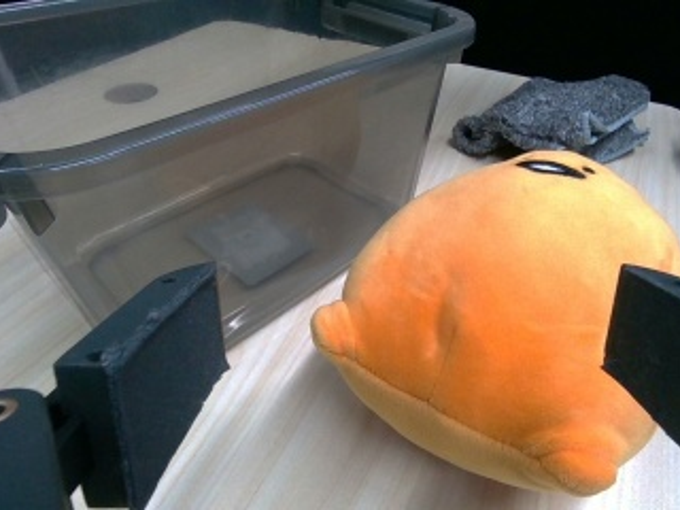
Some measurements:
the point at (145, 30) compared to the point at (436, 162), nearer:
The point at (145, 30)
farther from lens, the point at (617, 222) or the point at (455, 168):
The point at (455, 168)
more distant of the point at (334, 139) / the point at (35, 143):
The point at (35, 143)
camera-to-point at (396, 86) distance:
0.217 m
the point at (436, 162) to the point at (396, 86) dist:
0.164 m
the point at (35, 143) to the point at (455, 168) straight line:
0.276 m
